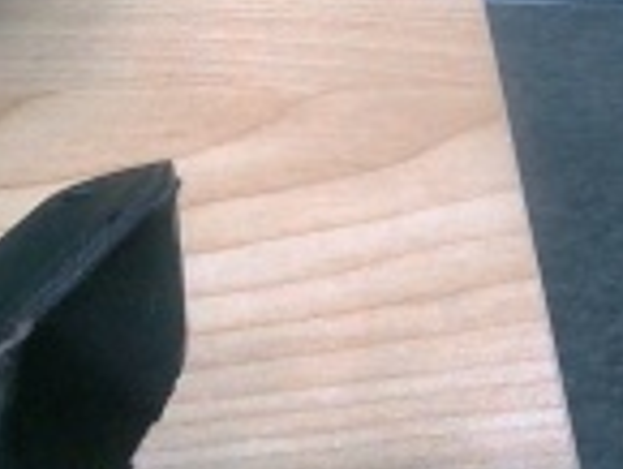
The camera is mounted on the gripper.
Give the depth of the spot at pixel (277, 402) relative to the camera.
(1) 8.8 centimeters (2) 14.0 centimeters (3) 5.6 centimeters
(2)
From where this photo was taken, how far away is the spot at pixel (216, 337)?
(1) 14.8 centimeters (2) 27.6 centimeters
(1)
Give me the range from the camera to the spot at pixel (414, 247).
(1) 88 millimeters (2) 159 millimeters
(2)
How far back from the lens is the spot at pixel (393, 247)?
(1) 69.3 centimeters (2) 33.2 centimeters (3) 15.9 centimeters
(3)
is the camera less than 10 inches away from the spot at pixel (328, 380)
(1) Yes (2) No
(1)
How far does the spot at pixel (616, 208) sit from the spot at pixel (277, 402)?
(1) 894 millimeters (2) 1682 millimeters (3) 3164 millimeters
(1)
